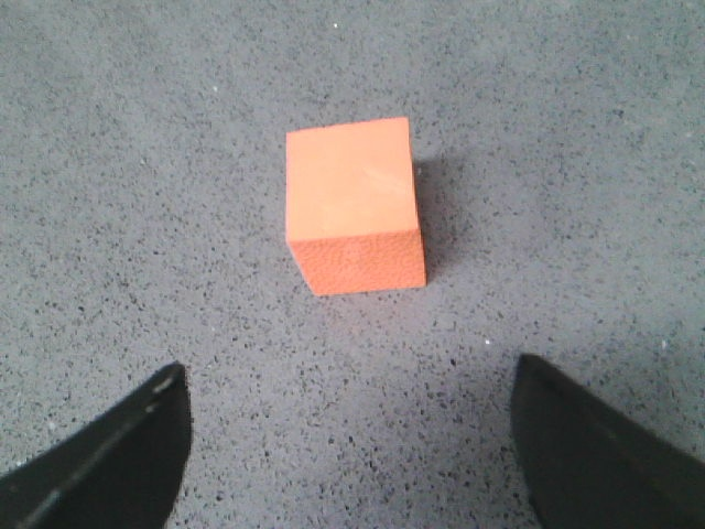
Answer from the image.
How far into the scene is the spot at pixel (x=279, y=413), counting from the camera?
26.0 centimeters
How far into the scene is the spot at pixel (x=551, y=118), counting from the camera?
32.1 centimeters
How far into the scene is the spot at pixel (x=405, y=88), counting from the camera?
35.1 centimeters
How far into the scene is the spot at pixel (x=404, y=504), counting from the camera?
23.3 centimeters
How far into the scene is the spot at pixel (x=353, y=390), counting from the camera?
26.0 centimeters
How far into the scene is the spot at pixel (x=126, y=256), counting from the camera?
31.9 centimeters
